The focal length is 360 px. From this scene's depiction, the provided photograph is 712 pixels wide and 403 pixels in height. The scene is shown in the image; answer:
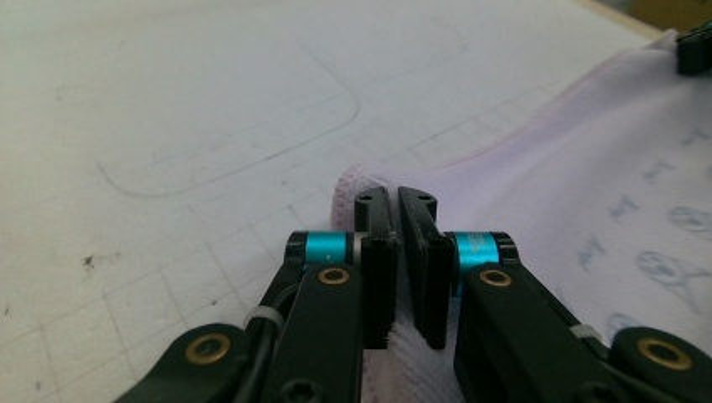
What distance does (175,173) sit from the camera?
0.563 ft

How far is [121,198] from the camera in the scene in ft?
0.52

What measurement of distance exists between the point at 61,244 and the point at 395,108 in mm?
182

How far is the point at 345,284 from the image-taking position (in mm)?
70

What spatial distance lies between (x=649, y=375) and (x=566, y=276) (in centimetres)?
12.4

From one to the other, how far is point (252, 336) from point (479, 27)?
344mm

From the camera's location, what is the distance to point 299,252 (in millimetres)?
86

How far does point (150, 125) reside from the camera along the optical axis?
190mm

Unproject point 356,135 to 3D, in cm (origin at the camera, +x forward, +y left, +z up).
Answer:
(20.7, -0.1, 3.7)

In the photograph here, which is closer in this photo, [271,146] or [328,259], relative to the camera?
[328,259]

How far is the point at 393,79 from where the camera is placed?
9.80 inches

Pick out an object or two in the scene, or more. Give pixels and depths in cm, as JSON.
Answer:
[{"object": "mat", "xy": [185, 101], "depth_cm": 20.6}]

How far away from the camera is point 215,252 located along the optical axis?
0.488 feet

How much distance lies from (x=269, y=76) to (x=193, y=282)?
0.14 metres

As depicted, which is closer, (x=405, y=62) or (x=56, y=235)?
(x=56, y=235)

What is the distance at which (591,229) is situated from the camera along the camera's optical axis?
0.18m

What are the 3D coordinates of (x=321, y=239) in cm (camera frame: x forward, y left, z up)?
(8.9, 0.8, -1.0)

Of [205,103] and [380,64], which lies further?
[380,64]
